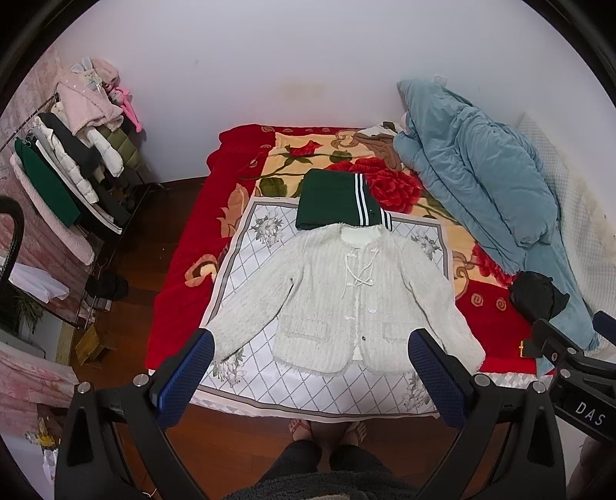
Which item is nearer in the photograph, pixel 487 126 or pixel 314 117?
pixel 487 126

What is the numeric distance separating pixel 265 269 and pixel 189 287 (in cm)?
28.5

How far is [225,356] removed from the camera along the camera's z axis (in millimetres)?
621

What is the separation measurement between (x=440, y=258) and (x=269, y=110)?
1.215 m

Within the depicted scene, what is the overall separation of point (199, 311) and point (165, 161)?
1.487m

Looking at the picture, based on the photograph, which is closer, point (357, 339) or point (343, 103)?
point (357, 339)

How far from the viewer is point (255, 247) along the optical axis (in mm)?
845

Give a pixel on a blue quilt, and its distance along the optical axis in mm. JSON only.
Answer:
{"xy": [474, 185], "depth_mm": 781}

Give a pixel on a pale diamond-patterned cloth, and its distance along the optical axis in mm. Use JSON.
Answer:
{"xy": [246, 239], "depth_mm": 868}

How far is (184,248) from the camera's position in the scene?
0.837 meters

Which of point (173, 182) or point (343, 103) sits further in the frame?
point (173, 182)

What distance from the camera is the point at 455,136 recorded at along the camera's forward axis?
813mm

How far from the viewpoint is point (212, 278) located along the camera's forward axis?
0.776 m

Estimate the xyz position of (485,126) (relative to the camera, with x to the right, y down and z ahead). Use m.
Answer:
(0.745, -0.568, 0.689)

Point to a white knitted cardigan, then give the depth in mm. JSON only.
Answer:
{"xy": [343, 296], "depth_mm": 722}

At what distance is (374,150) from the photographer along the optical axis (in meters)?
1.105

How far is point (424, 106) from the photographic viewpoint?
2.785ft

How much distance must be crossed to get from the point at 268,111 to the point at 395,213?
0.965 meters

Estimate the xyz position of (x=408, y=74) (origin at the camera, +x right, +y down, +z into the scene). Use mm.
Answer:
(514, -983, 894)

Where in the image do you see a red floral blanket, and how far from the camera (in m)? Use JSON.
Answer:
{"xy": [181, 292], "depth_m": 0.746}

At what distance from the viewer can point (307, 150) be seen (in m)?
1.134
